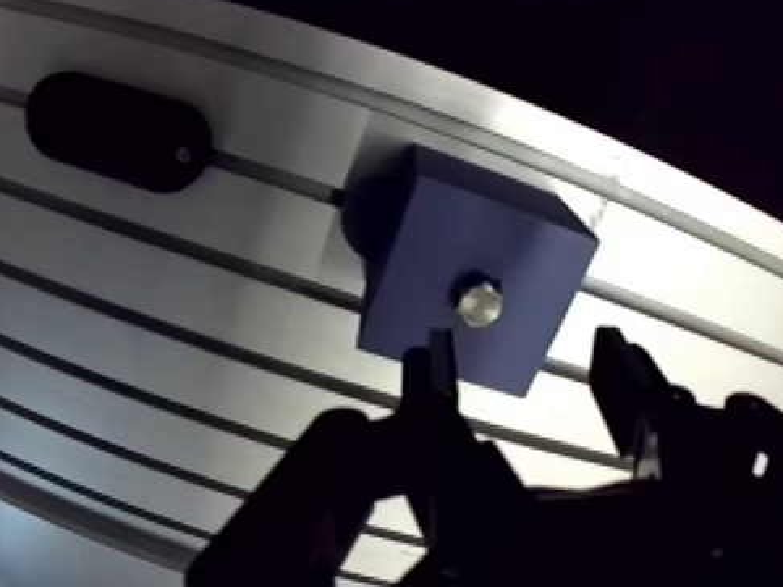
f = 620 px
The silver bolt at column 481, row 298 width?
0.6 inches
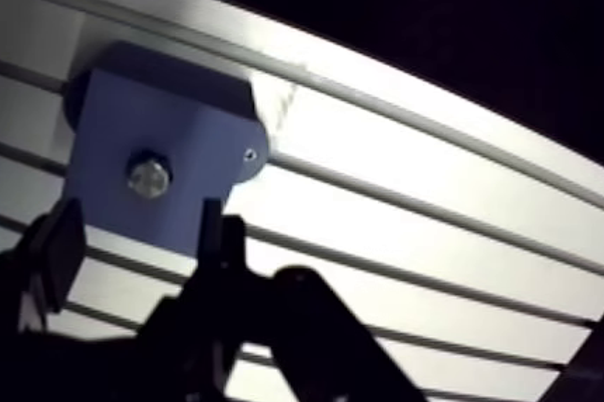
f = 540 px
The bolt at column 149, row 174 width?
0.7 inches
